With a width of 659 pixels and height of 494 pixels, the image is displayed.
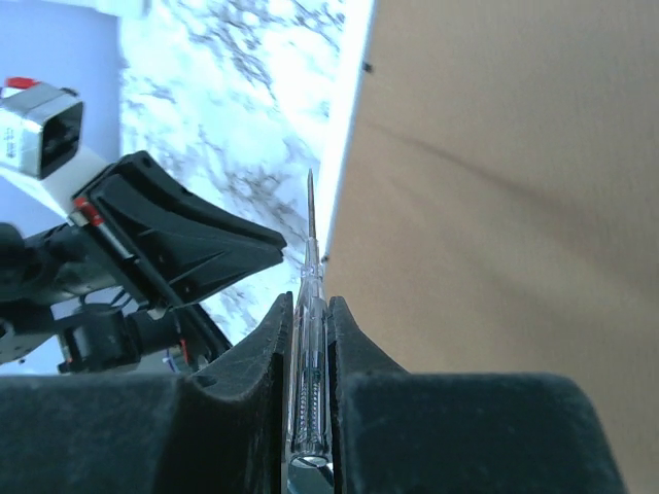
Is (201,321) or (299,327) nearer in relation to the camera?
(299,327)

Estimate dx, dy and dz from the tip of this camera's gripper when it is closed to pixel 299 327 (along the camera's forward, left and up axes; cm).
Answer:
(-3.2, 0.4, -0.3)

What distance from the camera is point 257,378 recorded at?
75 millimetres

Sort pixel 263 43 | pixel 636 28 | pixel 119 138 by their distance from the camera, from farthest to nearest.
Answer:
pixel 119 138 > pixel 263 43 > pixel 636 28

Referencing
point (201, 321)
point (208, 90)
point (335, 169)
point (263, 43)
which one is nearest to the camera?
point (335, 169)

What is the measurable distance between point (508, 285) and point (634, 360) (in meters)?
0.059

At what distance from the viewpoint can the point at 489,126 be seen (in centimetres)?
19.1

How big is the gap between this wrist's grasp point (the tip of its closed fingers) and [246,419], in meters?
0.097

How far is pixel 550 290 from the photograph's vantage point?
18.5 centimetres

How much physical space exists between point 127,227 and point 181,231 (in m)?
0.033

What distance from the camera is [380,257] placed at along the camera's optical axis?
25.6 centimetres

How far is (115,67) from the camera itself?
57.5cm

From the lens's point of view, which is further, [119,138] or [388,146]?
[119,138]

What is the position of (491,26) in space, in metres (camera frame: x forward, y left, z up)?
(0.181, -0.072, 0.102)

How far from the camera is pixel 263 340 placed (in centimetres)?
9.9

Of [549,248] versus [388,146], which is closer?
[549,248]

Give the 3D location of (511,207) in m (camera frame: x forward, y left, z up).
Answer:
(0.191, -0.085, 0.020)

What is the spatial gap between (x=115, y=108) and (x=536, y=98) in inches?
25.05

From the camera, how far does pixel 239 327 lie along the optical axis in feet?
1.479

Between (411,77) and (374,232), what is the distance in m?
0.092

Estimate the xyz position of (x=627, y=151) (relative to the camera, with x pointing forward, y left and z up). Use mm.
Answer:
(154, -114, 38)

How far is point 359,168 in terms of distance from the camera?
25.4cm

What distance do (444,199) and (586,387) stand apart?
0.366 ft

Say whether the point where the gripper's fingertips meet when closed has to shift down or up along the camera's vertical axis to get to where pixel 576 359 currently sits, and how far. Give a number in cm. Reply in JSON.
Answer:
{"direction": "down", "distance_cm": 3.1}

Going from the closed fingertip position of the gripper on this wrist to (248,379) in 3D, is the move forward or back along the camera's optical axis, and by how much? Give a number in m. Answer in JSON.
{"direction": "back", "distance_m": 0.075}

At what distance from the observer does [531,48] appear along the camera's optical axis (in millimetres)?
171

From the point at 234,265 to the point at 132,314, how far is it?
31.0 cm
